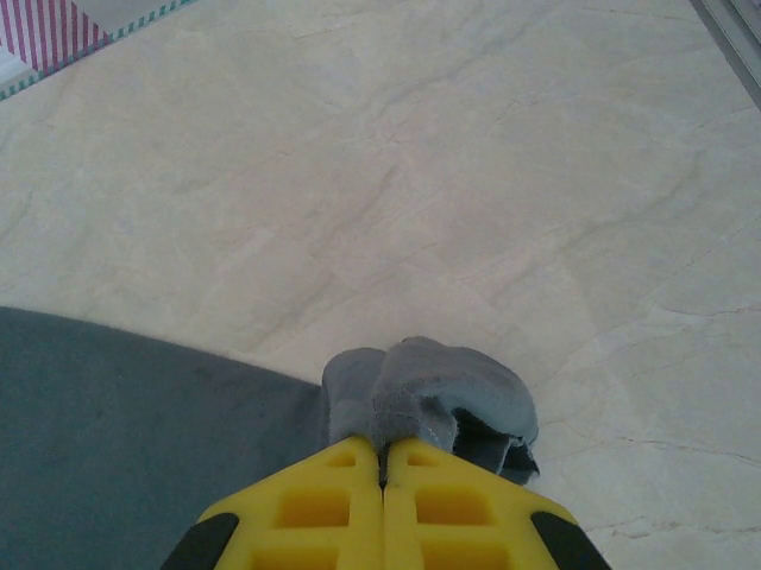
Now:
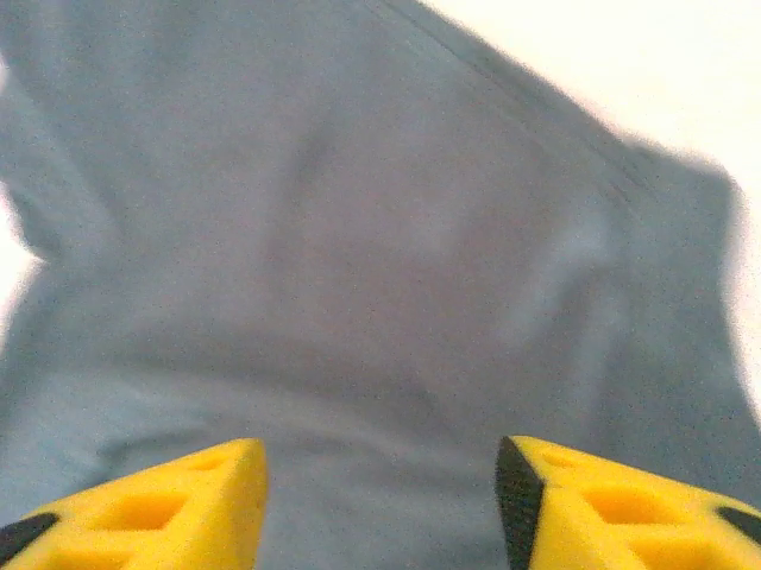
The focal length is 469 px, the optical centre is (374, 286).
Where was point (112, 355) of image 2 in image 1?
[129, 290]
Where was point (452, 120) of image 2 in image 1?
[336, 148]
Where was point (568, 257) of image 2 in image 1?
[391, 207]
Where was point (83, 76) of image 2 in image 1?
[134, 132]
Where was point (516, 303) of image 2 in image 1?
[368, 231]
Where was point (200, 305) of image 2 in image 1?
[193, 252]
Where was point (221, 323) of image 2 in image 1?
[206, 261]
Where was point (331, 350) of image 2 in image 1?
[271, 268]
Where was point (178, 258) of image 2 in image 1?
[182, 227]
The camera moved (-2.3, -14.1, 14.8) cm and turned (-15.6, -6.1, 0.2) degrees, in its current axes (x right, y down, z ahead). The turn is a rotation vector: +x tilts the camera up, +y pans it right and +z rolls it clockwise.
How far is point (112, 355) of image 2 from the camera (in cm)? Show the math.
Same point in image 1: (129, 290)
Lens distortion: small
Without the rotation = (129, 290) rotated by (15.6, 6.1, -0.2) degrees = (182, 163)
Parallax in y = 163 - 355 = -192 px
Pixels from centre = 163 - 286 = -123 px
Depth = (focal length * move down - pixels from centre * move ahead) / parallax = (469 * (-14.1) - (-123) * 14.8) / (-192) = (-6612.9 - (-1820.4)) / (-192) = -4792.5 / (-192) = 25.0 cm
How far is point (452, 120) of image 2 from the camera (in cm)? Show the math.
Same point in image 1: (336, 148)
Lens distortion: small
Without the rotation = (336, 148) rotated by (15.6, 6.1, -0.2) degrees = (384, -6)
Parallax in y = -6 - 120 = -126 px
Pixels from centre = -6 - 286 = -292 px
Depth = (focal length * move down - pixels from centre * move ahead) / parallax = (469 * (-14.1) - (-292) * 14.8) / (-126) = (-6612.9 - (-4321.6)) / (-126) = -2291.3 / (-126) = 18.2 cm
